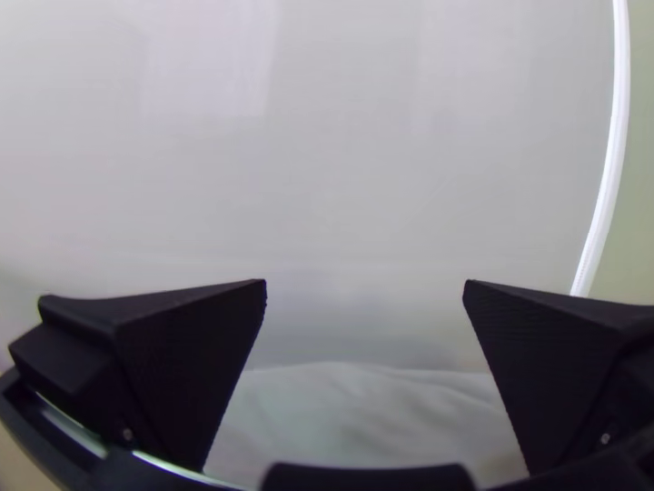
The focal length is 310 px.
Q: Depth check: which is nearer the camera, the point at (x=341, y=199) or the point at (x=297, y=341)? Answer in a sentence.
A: The point at (x=341, y=199) is closest.
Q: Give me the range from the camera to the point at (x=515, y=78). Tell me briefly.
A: About 10.6 inches from the camera.
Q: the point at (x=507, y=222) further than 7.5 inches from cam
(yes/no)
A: Yes
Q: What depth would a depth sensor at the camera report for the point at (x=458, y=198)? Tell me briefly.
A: Approximately 12.7 inches.
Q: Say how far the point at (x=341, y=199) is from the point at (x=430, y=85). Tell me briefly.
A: Best guess: 5.9 inches.
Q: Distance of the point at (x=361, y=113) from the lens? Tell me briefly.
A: 10.9 inches from the camera.
